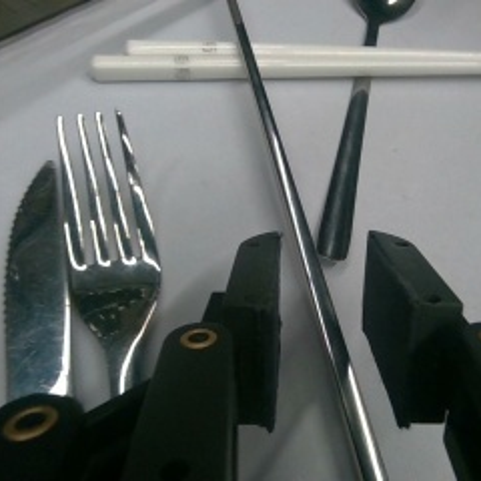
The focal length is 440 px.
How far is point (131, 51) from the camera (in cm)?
16.5
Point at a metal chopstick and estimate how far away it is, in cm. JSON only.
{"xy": [291, 201], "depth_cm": 14.3}
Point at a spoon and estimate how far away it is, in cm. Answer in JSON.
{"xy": [347, 181], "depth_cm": 15.1}
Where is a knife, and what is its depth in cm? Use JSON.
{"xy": [37, 291], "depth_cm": 11.3}
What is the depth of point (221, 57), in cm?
16.9
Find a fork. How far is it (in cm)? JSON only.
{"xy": [111, 261], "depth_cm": 12.2}
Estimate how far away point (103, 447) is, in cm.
6.1
